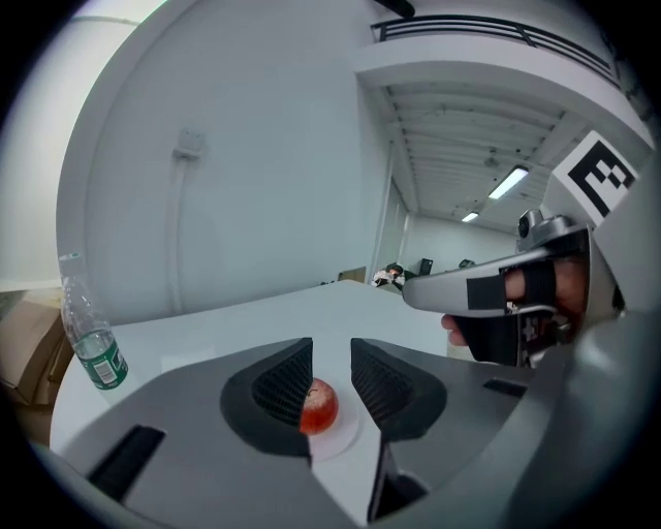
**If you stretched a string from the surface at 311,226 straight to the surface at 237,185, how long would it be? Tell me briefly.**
Somewhere around 45.2 cm.

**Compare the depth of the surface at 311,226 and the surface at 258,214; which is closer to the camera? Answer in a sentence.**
The surface at 258,214 is closest.

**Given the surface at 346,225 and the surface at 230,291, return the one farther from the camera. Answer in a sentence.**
The surface at 346,225 is more distant.

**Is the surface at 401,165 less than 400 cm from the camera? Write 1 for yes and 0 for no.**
1

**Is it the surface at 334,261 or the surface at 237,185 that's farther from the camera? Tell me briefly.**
Probably the surface at 334,261.

